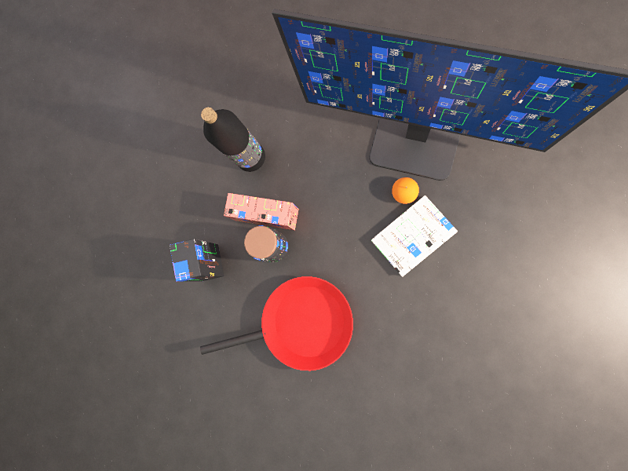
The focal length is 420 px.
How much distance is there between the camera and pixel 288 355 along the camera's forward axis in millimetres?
1097

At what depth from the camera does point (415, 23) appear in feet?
3.824

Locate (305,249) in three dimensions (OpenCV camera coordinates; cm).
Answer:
(-2.3, 3.8, 114.1)

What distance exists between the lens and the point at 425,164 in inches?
43.66

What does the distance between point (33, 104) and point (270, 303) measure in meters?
1.000

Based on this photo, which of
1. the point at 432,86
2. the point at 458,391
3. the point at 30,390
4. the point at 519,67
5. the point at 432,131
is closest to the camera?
the point at 519,67

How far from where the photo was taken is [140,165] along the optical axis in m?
1.241

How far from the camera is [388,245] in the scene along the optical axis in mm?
1083

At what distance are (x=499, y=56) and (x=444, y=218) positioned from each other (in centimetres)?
49.2

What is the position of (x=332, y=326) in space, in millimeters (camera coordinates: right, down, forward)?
(49, 243, 1104)

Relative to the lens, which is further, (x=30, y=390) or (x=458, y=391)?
(x=30, y=390)

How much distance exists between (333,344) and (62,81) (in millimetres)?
1166

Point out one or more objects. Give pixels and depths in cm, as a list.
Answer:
- bottle (232, 139): 95.5 cm
- jar (266, 244): 101.6 cm
- pan (301, 325): 111.6 cm
- box (261, 211): 107.1 cm

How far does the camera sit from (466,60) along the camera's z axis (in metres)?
0.675

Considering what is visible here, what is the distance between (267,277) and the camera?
3.766 feet

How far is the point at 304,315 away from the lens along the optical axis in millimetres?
1118

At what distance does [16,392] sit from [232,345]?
0.697m

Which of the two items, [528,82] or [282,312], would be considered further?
[282,312]
